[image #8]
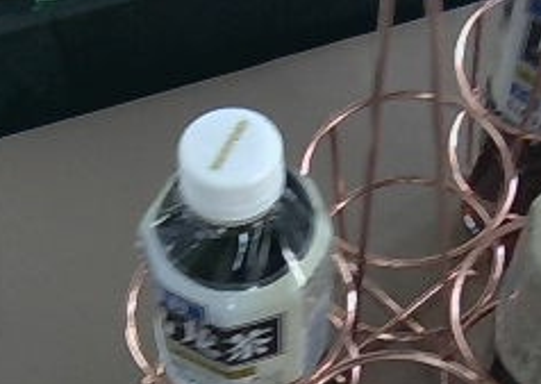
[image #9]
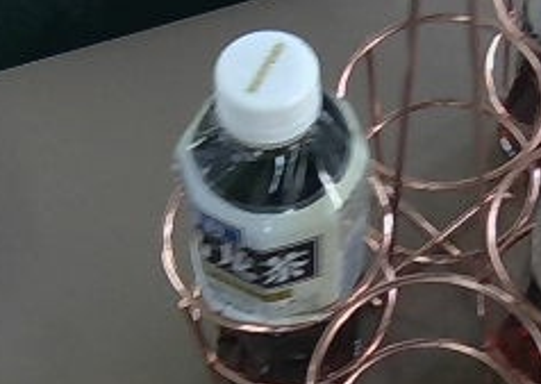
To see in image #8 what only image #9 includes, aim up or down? down
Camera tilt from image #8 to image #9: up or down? down
